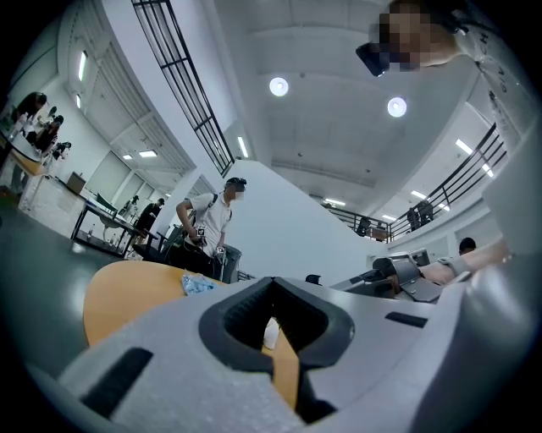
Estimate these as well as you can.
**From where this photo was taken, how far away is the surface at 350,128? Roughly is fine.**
The depth is 11 ft.

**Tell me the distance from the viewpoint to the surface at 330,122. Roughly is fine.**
12 ft.

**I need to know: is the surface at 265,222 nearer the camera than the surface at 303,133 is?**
Yes

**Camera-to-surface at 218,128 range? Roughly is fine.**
Somewhere near 9 ft.

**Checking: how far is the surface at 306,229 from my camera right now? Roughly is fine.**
Maybe 9 ft.

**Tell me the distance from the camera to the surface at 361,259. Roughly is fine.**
It's 7 ft away.

